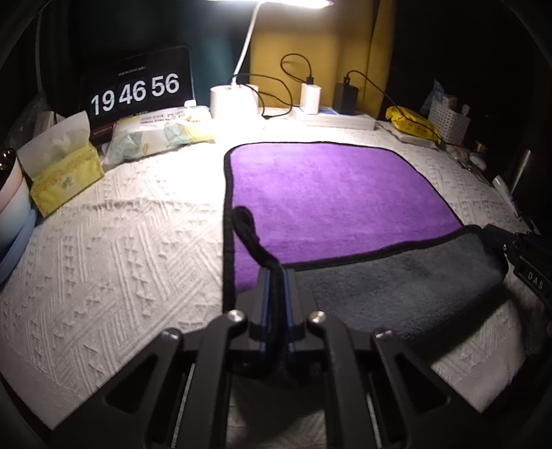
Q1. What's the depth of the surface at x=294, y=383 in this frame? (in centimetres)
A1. The surface at x=294, y=383 has a depth from the camera of 9.7 cm.

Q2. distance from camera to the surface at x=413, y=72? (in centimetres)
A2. From the viewpoint of this photo, the surface at x=413, y=72 is 36.2 cm away.

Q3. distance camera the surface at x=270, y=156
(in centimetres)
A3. The camera sees the surface at x=270, y=156 at a depth of 27.4 cm.

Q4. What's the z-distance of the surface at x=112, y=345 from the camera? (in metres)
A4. The camera is separated from the surface at x=112, y=345 by 0.098 m.

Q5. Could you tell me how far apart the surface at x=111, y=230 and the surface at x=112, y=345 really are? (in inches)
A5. Measured point to point, the surface at x=111, y=230 and the surface at x=112, y=345 are 4.7 in apart.

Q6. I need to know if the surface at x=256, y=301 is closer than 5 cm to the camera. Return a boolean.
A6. false

